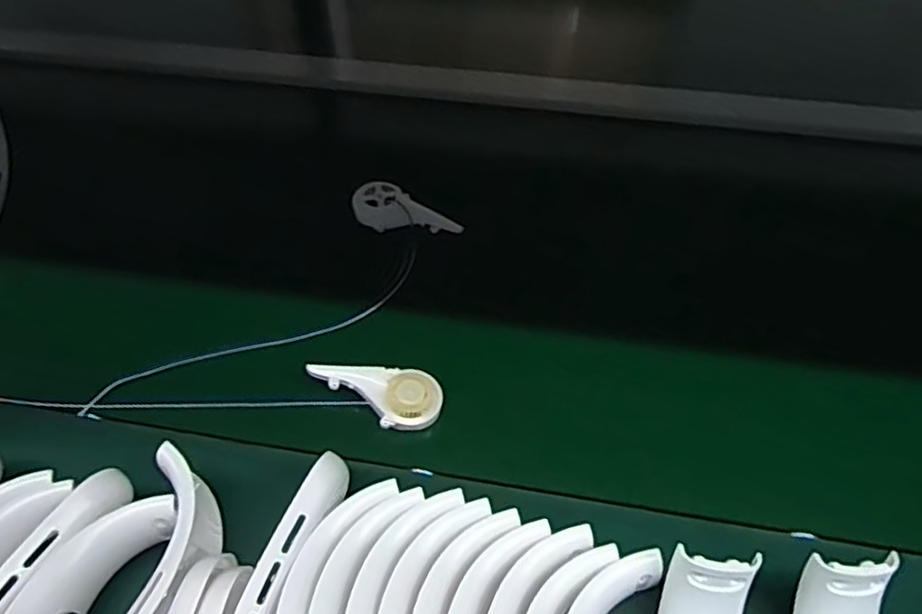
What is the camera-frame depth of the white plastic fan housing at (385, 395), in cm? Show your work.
Edges: (309, 375), (439, 383)
Actual size parallel to the image plane: about 9.1 cm
Size in pixels = sqrt((439 - 309)^2 + (383 - 375)^2) = 130 px
Focal length: about 660 px
Distance from the camera = focal length * actual size / size in pixels = 660 * 9.1 / 130 = 46.2 cm
